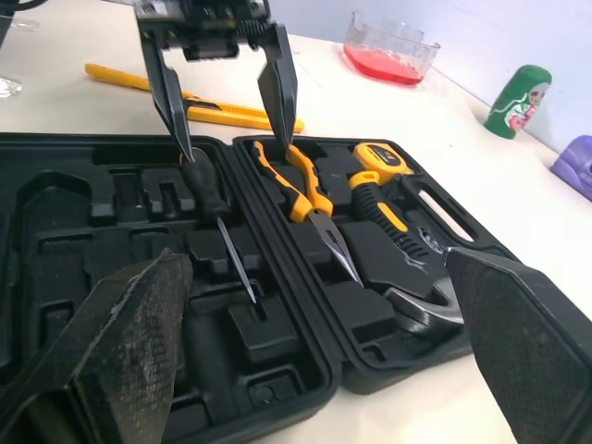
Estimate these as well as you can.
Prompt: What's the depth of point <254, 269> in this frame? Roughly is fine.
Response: 23 centimetres.

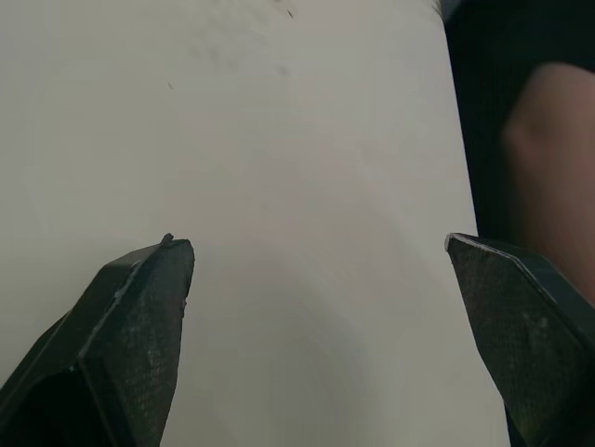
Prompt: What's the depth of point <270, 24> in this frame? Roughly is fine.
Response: 20 centimetres.

